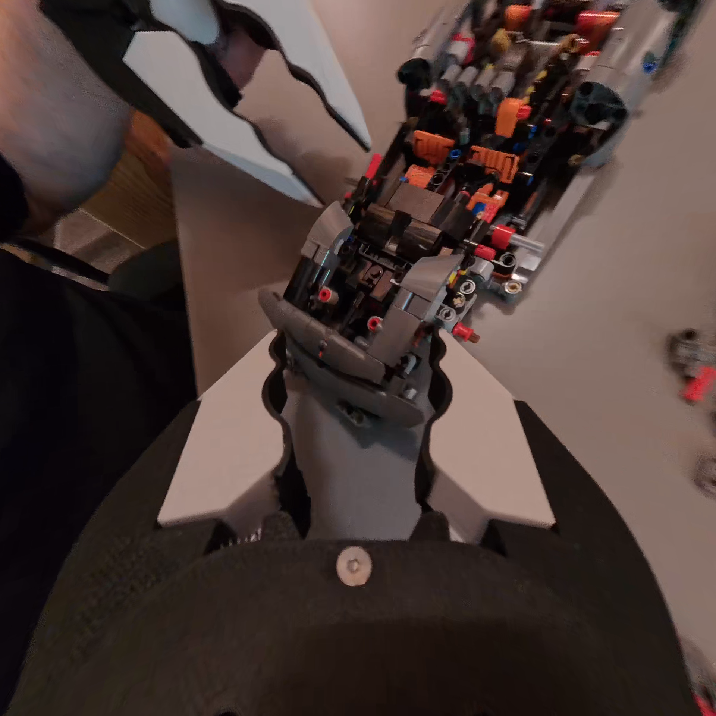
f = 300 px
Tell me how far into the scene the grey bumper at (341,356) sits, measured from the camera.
0.135 metres
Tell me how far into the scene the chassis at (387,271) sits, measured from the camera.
0.145 metres
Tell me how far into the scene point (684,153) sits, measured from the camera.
0.151 metres
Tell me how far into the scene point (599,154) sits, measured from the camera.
0.145 metres
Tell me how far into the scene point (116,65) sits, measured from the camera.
0.135 metres
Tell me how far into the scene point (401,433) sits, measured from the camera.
0.161 metres
